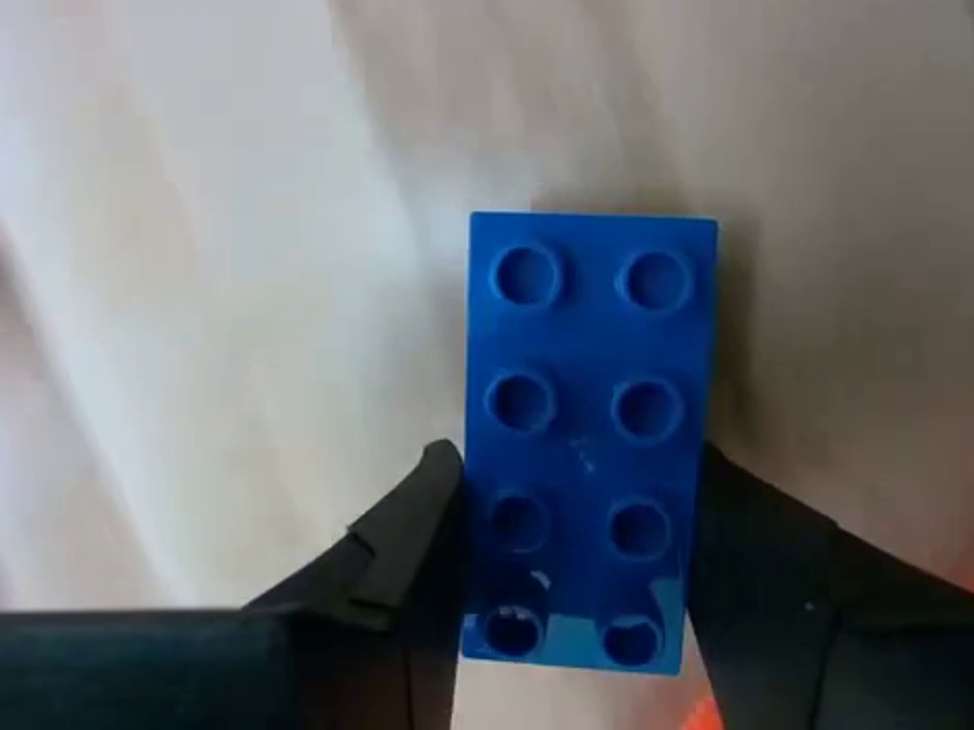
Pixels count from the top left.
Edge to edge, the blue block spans 2.9 centimetres.
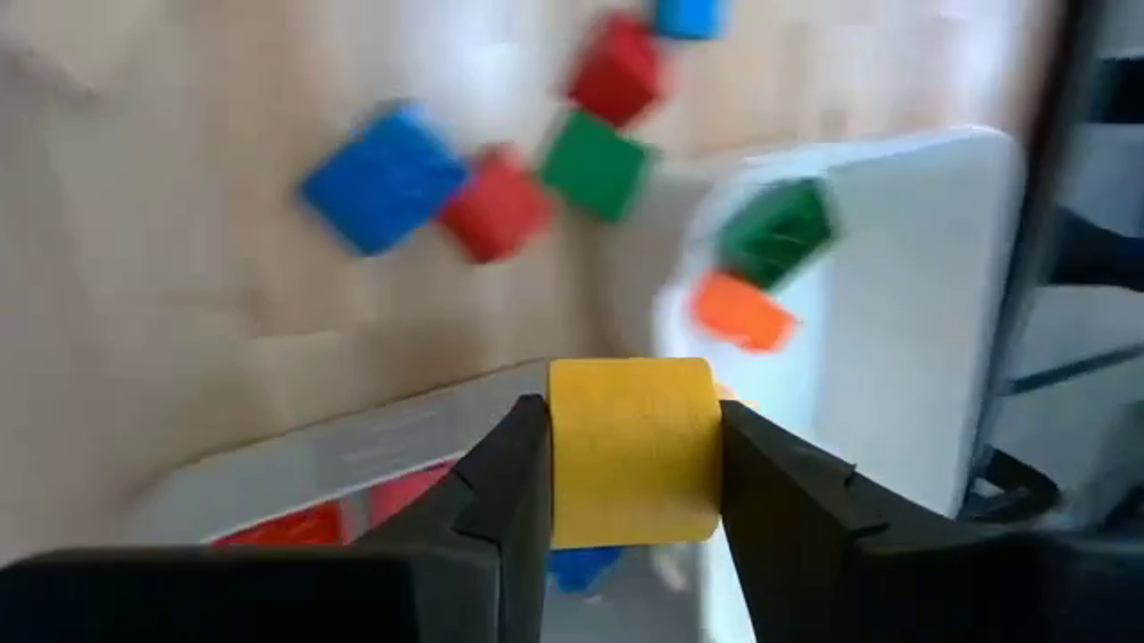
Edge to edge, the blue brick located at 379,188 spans 4.6 centimetres.
